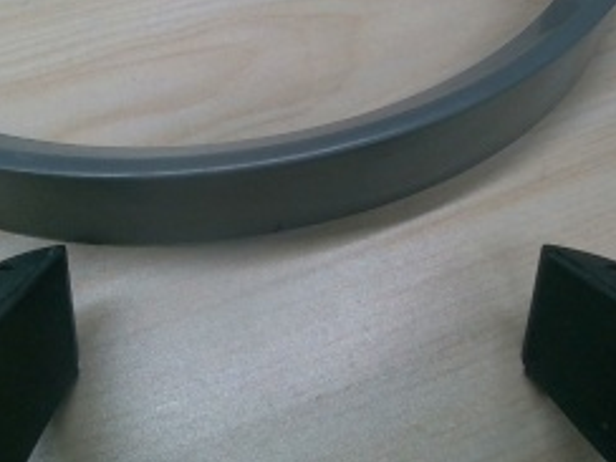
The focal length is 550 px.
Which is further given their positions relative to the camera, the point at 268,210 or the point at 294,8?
the point at 294,8

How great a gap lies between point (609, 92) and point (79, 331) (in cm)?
13.5

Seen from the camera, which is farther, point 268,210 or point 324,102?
point 324,102

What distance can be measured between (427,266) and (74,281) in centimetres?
7.1

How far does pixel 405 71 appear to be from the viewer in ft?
0.46

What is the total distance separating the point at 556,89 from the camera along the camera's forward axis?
0.13m

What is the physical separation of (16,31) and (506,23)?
5.07 inches

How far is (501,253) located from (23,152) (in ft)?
0.31

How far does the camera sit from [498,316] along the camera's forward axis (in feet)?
0.36

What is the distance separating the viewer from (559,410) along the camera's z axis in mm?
102

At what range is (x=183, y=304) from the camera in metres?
0.10

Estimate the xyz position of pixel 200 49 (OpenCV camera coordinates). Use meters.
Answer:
(-0.027, -0.046, 0.137)

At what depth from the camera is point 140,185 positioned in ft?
0.30

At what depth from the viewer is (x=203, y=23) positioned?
0.464 ft

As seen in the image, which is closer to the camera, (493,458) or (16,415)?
(16,415)

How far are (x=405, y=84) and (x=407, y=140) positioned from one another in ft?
0.13

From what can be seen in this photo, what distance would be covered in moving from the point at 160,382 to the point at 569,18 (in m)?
0.11

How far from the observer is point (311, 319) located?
10.5 centimetres

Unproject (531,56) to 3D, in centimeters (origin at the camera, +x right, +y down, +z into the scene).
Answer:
(4.4, -3.5, 11.4)

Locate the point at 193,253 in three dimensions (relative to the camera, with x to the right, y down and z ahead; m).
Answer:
(-0.023, 0.005, 0.109)

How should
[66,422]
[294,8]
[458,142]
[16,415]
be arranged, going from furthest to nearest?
[294,8]
[458,142]
[66,422]
[16,415]

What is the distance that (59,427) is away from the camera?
0.295 ft

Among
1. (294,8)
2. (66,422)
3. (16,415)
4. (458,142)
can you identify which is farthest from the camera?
(294,8)
